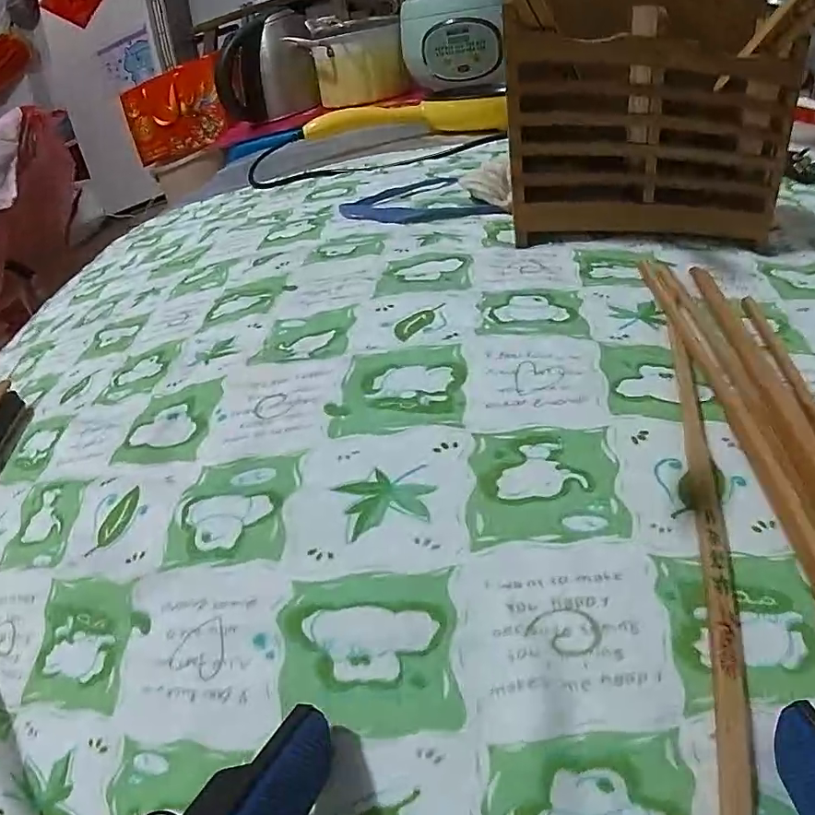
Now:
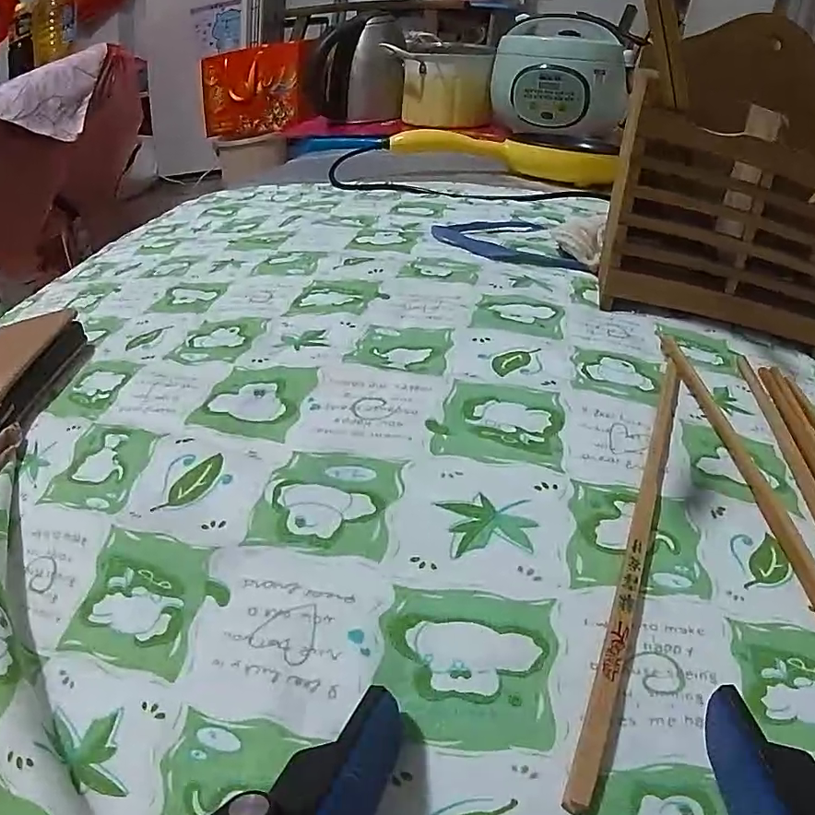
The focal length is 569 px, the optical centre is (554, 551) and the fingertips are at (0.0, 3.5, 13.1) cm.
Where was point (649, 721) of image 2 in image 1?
[560, 687]
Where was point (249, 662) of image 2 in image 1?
[171, 685]
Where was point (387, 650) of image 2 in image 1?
[289, 648]
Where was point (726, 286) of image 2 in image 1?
[643, 195]
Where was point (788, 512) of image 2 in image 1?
[726, 423]
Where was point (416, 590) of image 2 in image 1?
[314, 583]
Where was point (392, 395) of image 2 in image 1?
[293, 387]
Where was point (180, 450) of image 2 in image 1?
[104, 491]
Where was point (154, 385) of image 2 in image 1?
[83, 433]
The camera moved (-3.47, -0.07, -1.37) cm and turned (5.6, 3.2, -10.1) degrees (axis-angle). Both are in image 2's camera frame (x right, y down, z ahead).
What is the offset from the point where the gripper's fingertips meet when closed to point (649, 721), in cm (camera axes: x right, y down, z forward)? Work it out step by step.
Same point in image 1: (560, 687)
Lens distortion: small
With the camera's turn undone = (560, 687) rotated by (-5.6, -3.2, 10.1) degrees = (498, 744)
Shift in x = 498 - 649 = -151 px
Pixels from centre = 498 - 554 = -56 px
Depth = (focal length · move right - pixels from centre · move ahead) / shift = (569 · (-3.47) - (-56) · (-1.37)) / (-151) = (-1974.43 - 76.72) / (-151) = -2051.15 / (-151) = 13.6 cm
Right of the camera = (x - centre x) · depth / focal length = (649 - 554) · 13.6 / 569 = 2.3 cm
Down from the camera = (y - centre y) · depth / focal length = (721 - 551) · 13.6 / 569 = 4.1 cm
Offset = (right, down, depth) - fingertips = (2.3, 4.1, 13.6) - (0.0, 3.5, 13.1) = (2.3, 0.6, 0.5) cm
Between the fingers? maybe
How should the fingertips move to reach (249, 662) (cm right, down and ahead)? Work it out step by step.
Same point in image 1: (171, 685)
Lens distortion: too large to triangulate
Estimated depth ≈ 12.1 cm
Right of the camera ≈ -7.4 cm
Down from the camera ≈ 2.7 cm
Offset = (right, down, depth) - fingertips = (-7.4, 2.7, 12.1) - (0.0, 3.5, 13.1) = (-7.4, -0.8, -1.0) cm
Between the fingers? no
